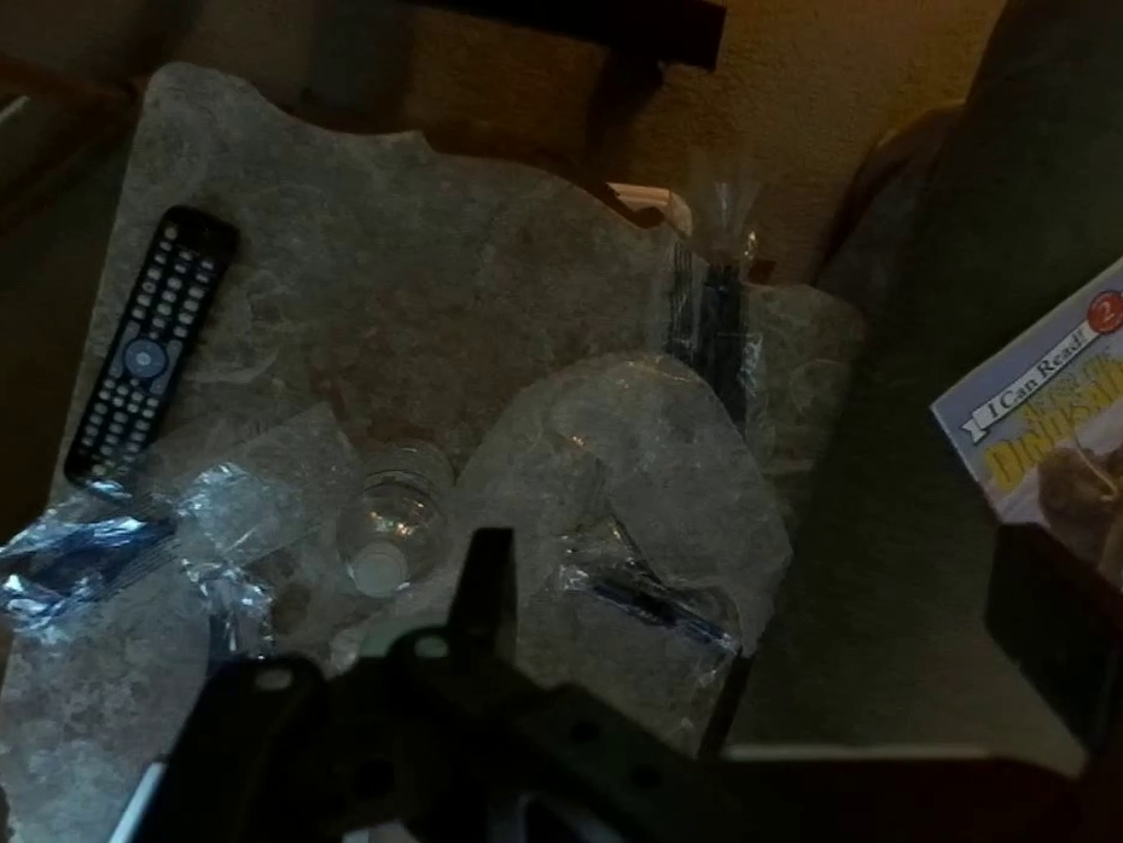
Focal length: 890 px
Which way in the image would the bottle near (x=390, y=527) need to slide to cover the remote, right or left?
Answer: left
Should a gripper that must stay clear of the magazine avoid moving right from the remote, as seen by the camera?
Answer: yes
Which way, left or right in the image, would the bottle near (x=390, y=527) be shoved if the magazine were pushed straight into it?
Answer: left
